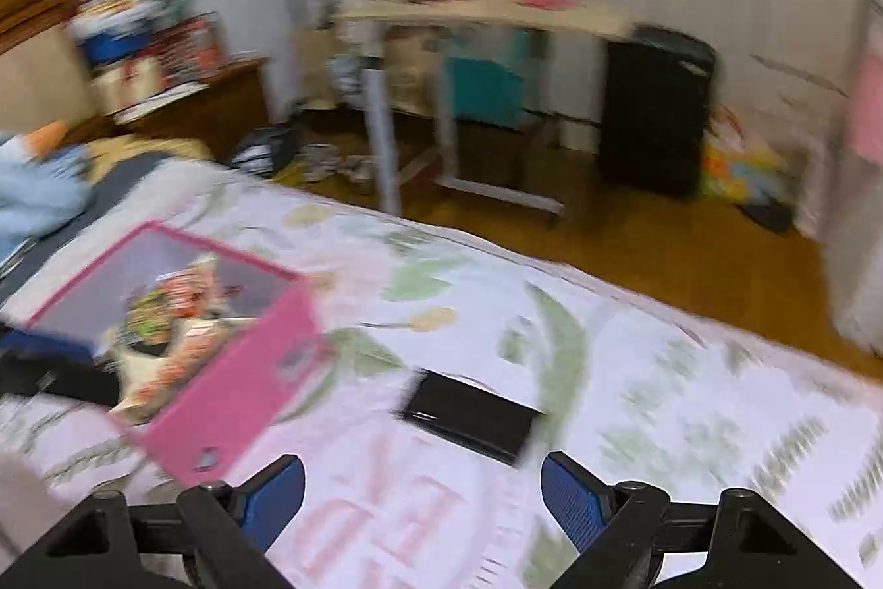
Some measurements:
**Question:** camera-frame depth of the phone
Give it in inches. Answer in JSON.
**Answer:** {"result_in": 16.8}

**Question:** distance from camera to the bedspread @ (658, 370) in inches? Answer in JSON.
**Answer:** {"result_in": 17.5}

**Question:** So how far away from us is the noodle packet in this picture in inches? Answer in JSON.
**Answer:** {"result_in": 15.9}

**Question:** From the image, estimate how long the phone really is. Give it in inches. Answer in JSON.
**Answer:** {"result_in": 4.5}

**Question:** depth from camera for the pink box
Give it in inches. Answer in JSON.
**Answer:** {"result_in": 15.1}

